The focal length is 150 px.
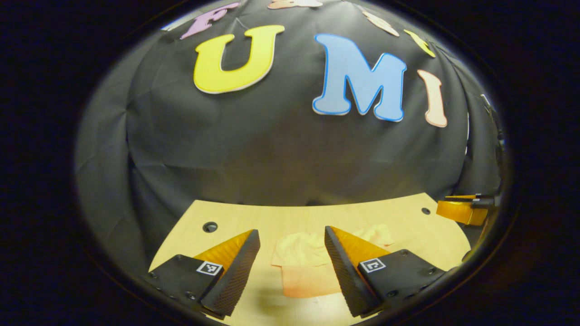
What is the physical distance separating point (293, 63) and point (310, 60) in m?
0.031

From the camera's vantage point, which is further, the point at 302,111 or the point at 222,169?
the point at 222,169

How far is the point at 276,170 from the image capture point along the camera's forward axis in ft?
0.880

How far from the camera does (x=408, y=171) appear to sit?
28.4 cm

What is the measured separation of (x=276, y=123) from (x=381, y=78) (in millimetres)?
247

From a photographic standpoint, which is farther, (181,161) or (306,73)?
(181,161)

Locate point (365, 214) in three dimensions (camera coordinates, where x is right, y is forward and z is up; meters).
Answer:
(0.162, 0.263, -0.116)

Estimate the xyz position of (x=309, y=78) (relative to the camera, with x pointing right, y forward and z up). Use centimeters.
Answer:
(3.3, 20.0, 16.9)

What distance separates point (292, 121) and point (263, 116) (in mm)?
50

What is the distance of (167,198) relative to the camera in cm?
29.2

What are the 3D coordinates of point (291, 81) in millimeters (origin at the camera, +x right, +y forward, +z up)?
(2, 203, 160)

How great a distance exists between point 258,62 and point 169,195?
42.2 cm

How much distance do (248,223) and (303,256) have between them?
0.401ft

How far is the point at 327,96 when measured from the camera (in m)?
0.213

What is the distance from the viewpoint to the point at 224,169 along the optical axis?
0.872ft

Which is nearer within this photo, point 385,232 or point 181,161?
point 385,232

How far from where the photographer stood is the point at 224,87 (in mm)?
198

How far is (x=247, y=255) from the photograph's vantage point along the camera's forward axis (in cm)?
8.5

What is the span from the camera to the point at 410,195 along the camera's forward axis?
31.0 centimetres

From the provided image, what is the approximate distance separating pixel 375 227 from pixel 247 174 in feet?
0.913

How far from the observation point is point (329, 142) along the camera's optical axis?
0.816ft
